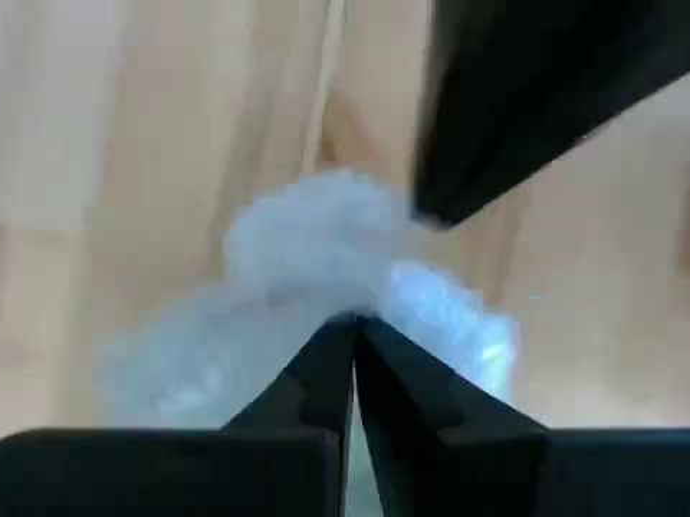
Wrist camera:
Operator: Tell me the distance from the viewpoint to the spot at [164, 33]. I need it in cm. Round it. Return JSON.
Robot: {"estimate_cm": 18}
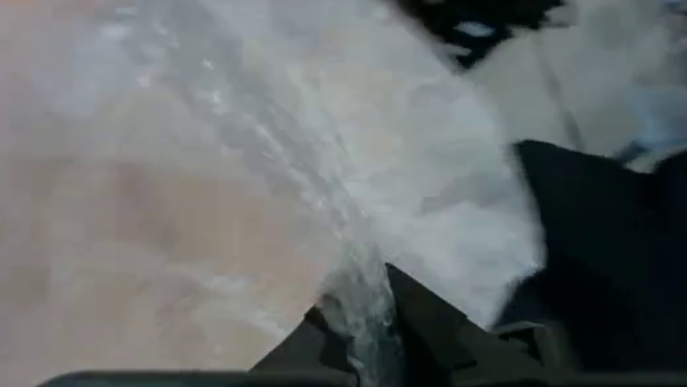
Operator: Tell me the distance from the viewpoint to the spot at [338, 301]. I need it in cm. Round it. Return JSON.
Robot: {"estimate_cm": 8}
